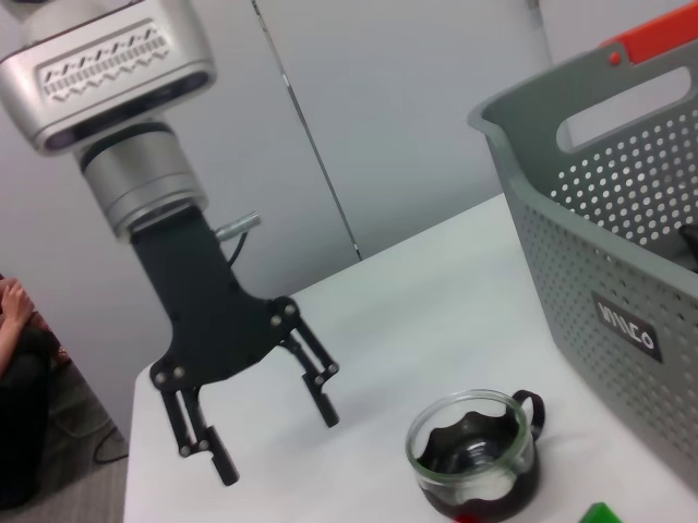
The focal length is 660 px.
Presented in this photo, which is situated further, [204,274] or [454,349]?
[454,349]

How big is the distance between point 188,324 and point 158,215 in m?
0.065

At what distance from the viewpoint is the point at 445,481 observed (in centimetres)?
37.8

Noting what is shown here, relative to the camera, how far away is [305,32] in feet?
2.438

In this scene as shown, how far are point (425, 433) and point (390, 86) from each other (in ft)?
1.582

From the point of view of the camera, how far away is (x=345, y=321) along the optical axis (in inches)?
26.15

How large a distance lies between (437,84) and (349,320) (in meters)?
0.319

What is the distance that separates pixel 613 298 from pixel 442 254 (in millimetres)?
380

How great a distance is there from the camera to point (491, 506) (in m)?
0.381

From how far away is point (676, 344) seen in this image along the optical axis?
0.974ft

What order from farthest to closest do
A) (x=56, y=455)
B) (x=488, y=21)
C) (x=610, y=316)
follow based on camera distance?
1. (x=56, y=455)
2. (x=488, y=21)
3. (x=610, y=316)

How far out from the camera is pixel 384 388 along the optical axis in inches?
21.43

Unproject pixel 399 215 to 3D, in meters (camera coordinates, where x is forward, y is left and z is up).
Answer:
(0.854, -0.057, 0.065)

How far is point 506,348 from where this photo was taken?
0.530 metres

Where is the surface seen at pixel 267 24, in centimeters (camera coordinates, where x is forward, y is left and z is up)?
(73.4, 9.7, 26.6)

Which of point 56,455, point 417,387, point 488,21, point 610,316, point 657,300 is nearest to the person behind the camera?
point 657,300

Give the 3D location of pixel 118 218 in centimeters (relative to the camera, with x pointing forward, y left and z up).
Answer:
(36.5, 13.0, 2.6)

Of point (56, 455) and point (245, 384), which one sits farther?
point (56, 455)

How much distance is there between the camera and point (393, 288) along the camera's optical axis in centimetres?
68.8

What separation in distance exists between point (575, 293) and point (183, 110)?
0.526m

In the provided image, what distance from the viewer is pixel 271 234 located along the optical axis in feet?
2.734

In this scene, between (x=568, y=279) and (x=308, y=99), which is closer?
(x=568, y=279)

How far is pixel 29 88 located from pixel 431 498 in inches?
12.31
